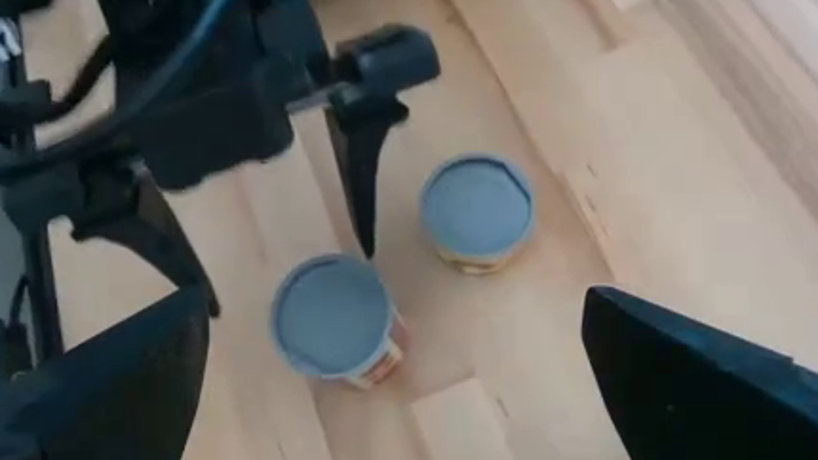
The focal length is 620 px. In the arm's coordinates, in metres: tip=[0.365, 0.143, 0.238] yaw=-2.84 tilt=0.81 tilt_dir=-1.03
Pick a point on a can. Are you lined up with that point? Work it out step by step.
Can: pixel (341, 335)
Where the gripper would land if lowered vertically: (478, 424)
Error right in the picture ≈ -0.062 m
Error up in the picture ≈ 0.040 m
Picture right, in the arm's axes = (cos(yaw), sin(yaw)) = (cos(-2.84), sin(-2.84)) = (-0.955, -0.297)
Picture up, in the arm's axes = (-sin(yaw), cos(yaw)) = (0.297, -0.955)
Move = error right * picture right + error up * picture up = -0.062 * (-0.955, -0.297) + 0.040 * (0.297, -0.955) = (0.071, -0.020) m
Goal = tip + move = (0.365, 0.143) + (0.071, -0.020) = (0.436, 0.123) m
Length of the move = sqrt(0.071^2 + (-0.020)^2) = 0.074 m
Lined up (within 0.02 m)? 0.074 >= 0.02, so no
